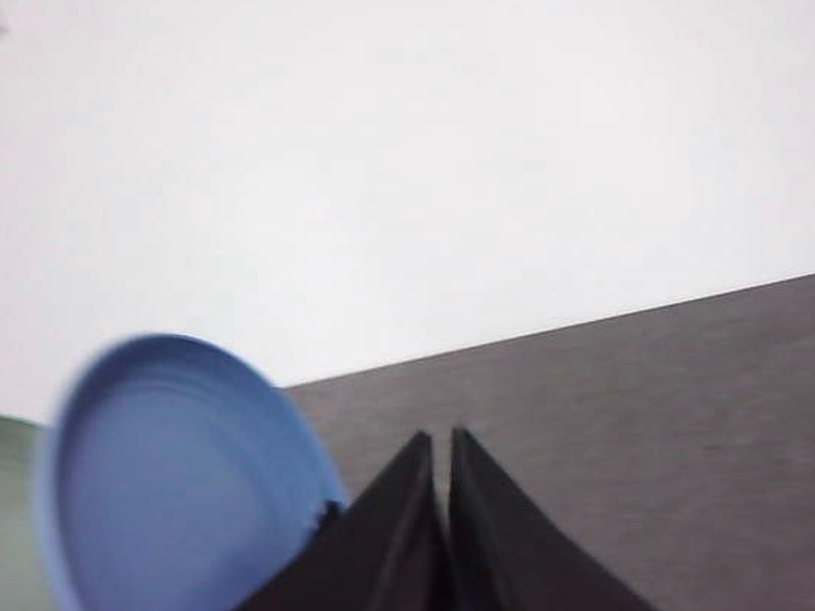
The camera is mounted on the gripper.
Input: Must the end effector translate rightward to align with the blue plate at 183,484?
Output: no
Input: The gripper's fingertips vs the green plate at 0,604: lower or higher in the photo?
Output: The gripper's fingertips are higher in the photo.
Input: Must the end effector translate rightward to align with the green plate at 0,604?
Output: no
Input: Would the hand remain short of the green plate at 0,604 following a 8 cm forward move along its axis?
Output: yes
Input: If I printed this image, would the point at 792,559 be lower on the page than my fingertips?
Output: Yes.
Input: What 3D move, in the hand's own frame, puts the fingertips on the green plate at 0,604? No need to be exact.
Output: Move 0.23 m to the left, 0.22 m down and 0.17 m forward.
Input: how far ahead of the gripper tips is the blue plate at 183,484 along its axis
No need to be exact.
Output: The blue plate at 183,484: 0.17 m.
